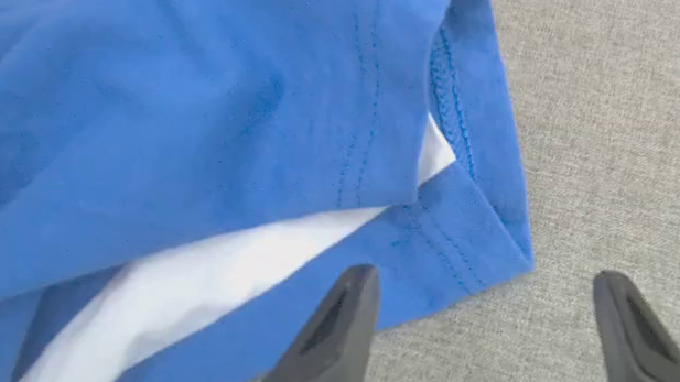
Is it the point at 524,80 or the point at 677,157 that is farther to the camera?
the point at 524,80

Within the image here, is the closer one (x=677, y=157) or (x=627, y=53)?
(x=677, y=157)

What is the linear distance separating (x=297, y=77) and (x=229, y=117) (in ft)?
0.060

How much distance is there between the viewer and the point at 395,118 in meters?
0.124

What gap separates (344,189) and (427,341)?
0.168 feet

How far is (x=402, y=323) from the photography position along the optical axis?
0.504 ft

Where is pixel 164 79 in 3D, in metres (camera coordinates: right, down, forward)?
(-0.039, -0.025, 0.140)

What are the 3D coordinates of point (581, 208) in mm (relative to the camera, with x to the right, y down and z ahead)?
(75, 5, 159)

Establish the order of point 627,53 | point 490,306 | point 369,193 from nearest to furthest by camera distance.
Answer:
point 369,193 → point 490,306 → point 627,53

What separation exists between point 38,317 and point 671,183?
0.180 m

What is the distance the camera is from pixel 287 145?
5.40 inches

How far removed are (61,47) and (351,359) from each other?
103 mm

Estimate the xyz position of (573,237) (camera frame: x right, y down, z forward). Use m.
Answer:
(0.070, 0.014, 0.155)

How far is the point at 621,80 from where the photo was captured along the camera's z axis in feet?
0.591

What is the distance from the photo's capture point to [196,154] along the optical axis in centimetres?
13.7

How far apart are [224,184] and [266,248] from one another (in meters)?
0.022

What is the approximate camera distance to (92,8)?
0.467ft

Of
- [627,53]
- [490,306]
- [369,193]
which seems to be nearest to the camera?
[369,193]

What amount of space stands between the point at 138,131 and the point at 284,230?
41 millimetres

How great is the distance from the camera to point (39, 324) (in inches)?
5.82

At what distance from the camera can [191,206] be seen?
0.452ft

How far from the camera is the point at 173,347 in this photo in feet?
0.511

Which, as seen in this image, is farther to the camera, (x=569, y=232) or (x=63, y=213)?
(x=569, y=232)
